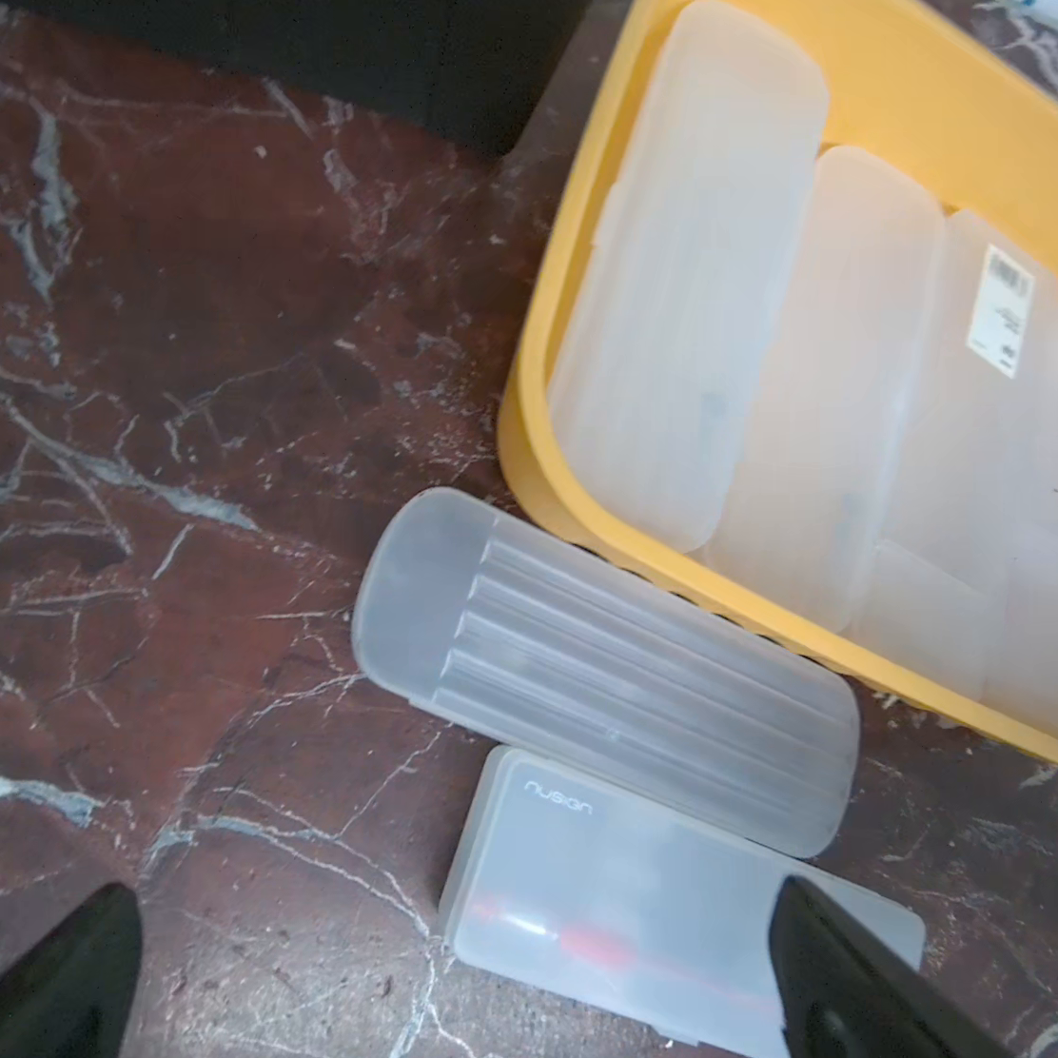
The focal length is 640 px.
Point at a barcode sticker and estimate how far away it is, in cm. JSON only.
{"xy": [1003, 298], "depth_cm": 30.7}
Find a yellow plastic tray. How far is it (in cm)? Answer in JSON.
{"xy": [927, 100], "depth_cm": 28.0}
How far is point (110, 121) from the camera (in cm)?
24.2
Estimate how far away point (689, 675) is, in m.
0.262
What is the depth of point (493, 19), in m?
0.211
